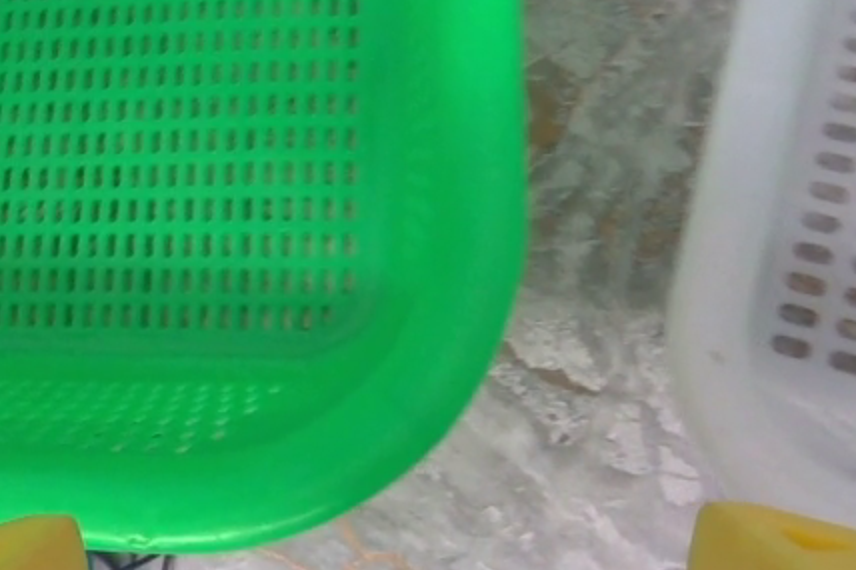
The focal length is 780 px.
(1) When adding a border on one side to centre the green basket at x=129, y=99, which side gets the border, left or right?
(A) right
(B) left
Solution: (B) left
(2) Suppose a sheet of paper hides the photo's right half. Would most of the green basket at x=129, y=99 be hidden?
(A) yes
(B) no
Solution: (B) no
